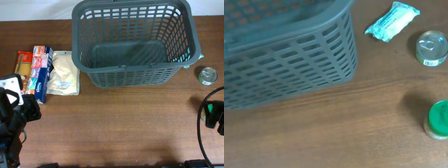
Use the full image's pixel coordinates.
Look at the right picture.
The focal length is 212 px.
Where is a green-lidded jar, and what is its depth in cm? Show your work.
Pixel: (445, 118)
Opposite edges: (446, 99), (446, 138)
Apparent span = 138 - 99 = 39 px
Real span: about 7.2 cm
Depth = focal length * real span / apparent span = 212 * 7.2 / 39 = 39.1 cm
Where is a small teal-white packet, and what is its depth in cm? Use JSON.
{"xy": [392, 21], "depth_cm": 50.6}
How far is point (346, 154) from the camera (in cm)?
47.9
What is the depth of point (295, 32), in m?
0.24
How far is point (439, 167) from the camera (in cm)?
44.6
